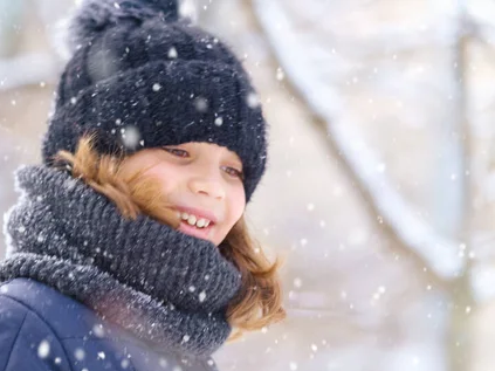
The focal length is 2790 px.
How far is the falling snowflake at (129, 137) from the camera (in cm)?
245.3
